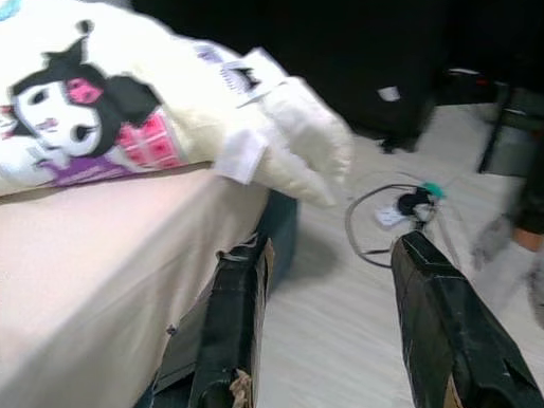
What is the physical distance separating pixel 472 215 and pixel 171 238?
0.788 meters

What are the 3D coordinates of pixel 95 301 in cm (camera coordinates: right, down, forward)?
(-17.6, 9.8, 43.5)

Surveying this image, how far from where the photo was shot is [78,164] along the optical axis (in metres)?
0.487

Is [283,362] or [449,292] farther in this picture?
[283,362]

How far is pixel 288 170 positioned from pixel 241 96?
109 millimetres

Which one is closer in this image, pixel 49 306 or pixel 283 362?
pixel 49 306

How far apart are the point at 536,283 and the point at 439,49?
550 mm

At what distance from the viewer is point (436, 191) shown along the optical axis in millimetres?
1028

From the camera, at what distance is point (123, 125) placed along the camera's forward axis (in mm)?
479

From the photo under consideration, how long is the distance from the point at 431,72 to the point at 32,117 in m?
0.839

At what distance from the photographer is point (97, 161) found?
19.30 inches

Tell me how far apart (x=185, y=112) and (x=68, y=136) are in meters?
0.129

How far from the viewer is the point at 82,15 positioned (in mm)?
559

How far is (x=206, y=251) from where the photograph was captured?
556 millimetres

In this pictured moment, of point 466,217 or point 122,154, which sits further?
point 466,217

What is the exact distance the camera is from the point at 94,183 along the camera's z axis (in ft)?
1.710

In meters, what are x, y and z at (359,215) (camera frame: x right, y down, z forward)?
(0.215, 0.028, 1.034)

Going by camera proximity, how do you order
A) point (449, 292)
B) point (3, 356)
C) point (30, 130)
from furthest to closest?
point (30, 130) → point (3, 356) → point (449, 292)

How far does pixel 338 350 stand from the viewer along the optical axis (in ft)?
2.713

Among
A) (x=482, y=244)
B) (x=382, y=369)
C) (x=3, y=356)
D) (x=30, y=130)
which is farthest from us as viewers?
(x=482, y=244)

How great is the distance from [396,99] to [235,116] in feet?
2.208

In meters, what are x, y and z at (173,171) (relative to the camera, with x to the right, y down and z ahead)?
(-0.123, -0.040, 0.539)

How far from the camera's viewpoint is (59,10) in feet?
1.878
